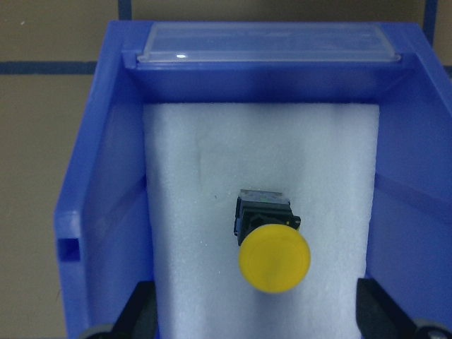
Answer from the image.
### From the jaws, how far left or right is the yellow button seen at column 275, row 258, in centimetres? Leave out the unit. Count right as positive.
1.2

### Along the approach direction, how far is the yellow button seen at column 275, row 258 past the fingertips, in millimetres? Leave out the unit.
12

